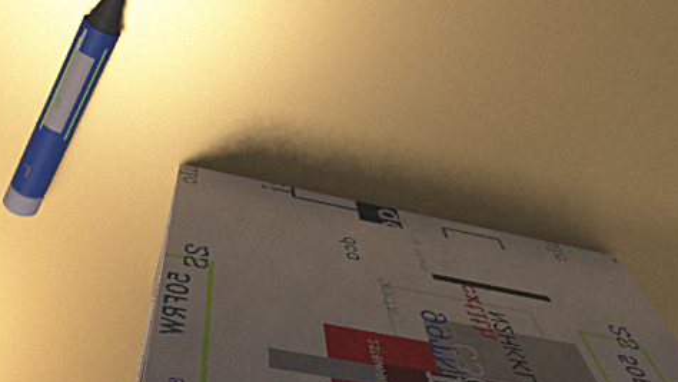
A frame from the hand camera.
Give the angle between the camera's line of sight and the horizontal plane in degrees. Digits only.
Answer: 60
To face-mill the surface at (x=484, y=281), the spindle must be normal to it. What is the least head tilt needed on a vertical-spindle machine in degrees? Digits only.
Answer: 90
